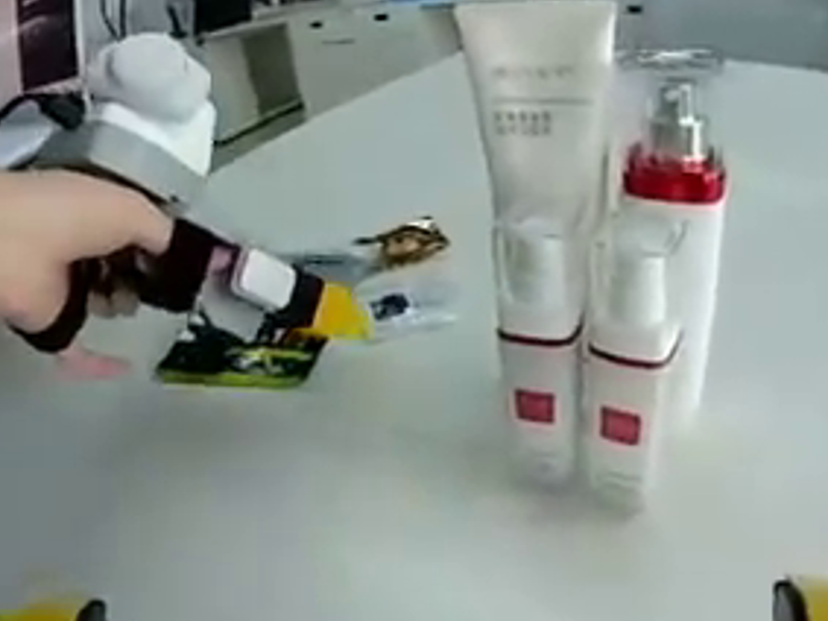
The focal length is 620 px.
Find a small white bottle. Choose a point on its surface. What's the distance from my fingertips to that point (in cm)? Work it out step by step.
Where the fingertips would meet: pixel (492, 576), depth: about 12.8 cm
Small white bottle: pixel (539, 285), depth: about 20.1 cm
Forward = object depth - fingertip depth = 20.1 - 12.8 = 7.3 cm
Right of the fingertips: about 2.1 cm
Down from the fingertips: about -6.8 cm
Total distance = sqrt(forward^2 + right^2 + down^2) = sqrt(7.3^2 + 2.1^2 + (-6.8)^2) = 10.2 cm
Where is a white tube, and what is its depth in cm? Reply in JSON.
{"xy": [539, 57], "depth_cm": 20.8}
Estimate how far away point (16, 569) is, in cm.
23.9
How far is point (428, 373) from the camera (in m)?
0.331
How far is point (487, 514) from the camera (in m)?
0.248
